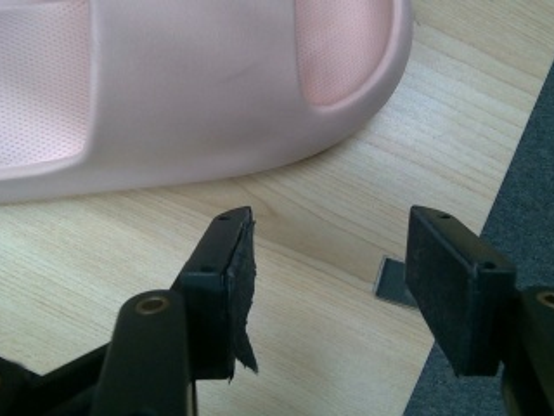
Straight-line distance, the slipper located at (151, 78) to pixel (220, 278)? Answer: Just about 0.085 m.
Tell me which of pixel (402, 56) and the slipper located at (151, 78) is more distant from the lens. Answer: My answer is pixel (402, 56).
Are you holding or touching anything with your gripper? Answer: No, my gripper is open and there is nothing held between its jaws.
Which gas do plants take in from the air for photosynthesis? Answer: Carbon dioxide
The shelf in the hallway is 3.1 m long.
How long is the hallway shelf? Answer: 3.1 m
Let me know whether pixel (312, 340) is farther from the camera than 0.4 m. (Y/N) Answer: N
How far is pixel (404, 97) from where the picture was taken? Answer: Roughly 0.196 m from the viewpoint.
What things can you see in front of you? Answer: A pink slipper, a wood-grain surface, a dark blue-grey textured surface and a small dark rectangular piece
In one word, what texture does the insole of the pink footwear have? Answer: Dotted
